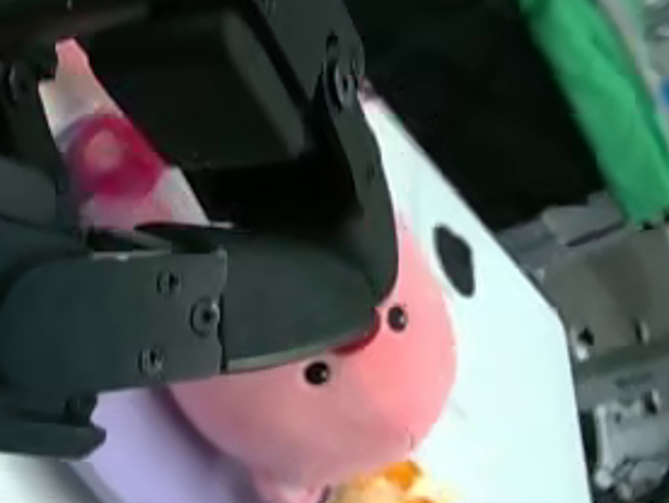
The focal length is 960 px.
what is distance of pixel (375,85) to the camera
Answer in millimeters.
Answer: That's 1021 mm.
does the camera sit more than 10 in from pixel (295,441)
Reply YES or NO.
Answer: YES
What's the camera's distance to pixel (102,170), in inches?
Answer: Close to 13.8 in.
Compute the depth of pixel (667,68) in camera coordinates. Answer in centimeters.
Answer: Maybe 157.8 cm.
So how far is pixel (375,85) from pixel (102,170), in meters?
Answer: 0.697 m or so.
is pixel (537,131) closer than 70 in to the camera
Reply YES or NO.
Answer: YES
